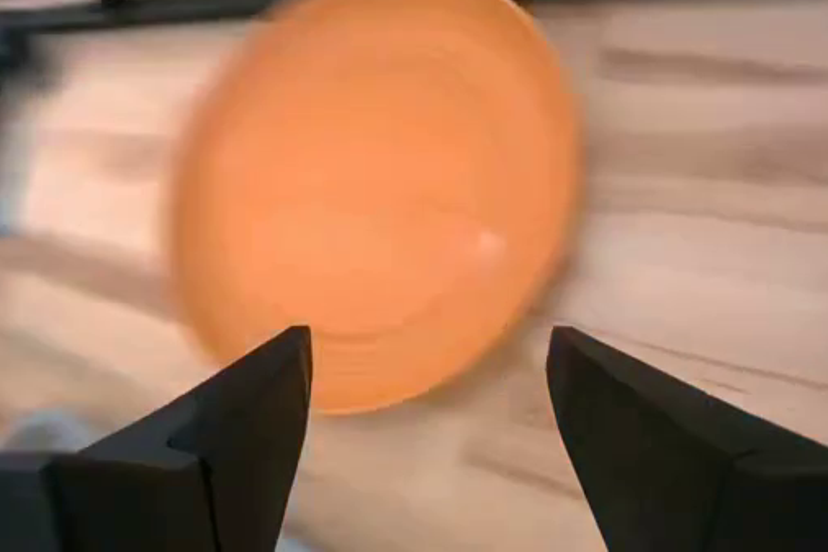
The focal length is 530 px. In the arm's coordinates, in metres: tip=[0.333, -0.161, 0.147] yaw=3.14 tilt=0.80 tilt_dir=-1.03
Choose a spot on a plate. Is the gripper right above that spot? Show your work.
Plate: pixel (377, 184)
Where the gripper would land: (566, 397)
Gap right in the image ≈ -0.090 m
Gap up in the image ≈ 0.121 m
Image right, in the arm's axes = (cos(yaw), sin(yaw)) = (cos(3.14), sin(3.14)) = (-1.000, 0.002)
Image up, in the arm's axes = (-sin(yaw), cos(yaw)) = (-0.002, -1.000)
Move = gap right * image right + gap up * image up = -0.090 * (-1.000, 0.002) + 0.121 * (-0.002, -1.000) = (0.090, -0.121) m
New position = tip + move = (0.333, -0.161) + (0.090, -0.121) = (0.423, -0.282) m
Distance to move = sqrt(0.090^2 + (-0.121)^2) = 0.151 m
Lined up (within 0.02 m)? 0.151 >= 0.02, so no
